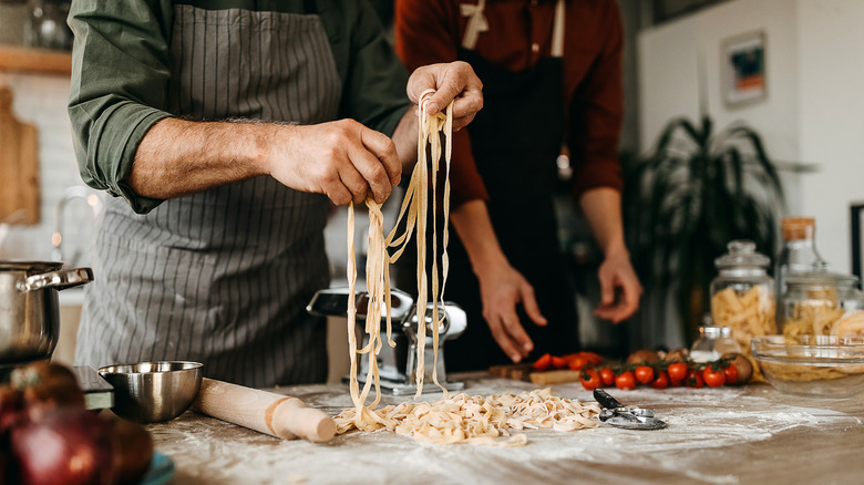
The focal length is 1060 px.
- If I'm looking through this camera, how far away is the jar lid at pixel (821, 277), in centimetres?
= 180.6
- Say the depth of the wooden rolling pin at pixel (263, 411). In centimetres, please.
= 133.3
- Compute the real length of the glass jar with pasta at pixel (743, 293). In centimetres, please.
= 19.6
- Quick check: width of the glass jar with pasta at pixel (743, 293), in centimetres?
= 10.9
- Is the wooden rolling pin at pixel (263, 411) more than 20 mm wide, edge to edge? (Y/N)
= Y
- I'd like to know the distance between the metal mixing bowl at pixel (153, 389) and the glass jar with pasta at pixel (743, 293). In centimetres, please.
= 103.1
